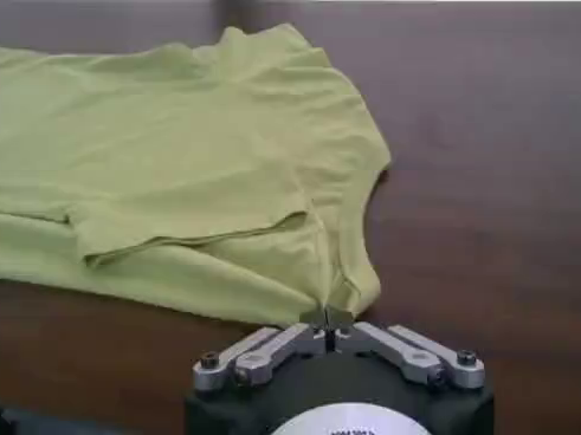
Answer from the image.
The spot at (311, 62) appears at a camera distance of 442 mm.
Comparing how far the spot at (294, 261) and the spot at (427, 210) are from the camera, the nearer is the spot at (294, 261).
The spot at (566, 202) appears at a camera distance of 294 mm.
The spot at (325, 225) is at a depth of 299 mm.
